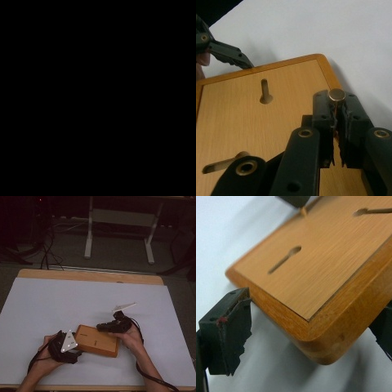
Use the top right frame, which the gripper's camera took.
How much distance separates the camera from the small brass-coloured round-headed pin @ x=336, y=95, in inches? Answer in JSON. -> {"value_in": 3.3}
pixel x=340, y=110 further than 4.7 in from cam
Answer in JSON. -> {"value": false}
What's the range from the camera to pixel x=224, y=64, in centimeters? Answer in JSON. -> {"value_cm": 30.7}
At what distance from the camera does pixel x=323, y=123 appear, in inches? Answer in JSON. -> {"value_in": 2.8}
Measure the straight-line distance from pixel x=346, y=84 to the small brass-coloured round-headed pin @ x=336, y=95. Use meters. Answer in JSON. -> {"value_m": 0.080}
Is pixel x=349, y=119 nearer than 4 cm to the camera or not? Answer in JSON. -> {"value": false}
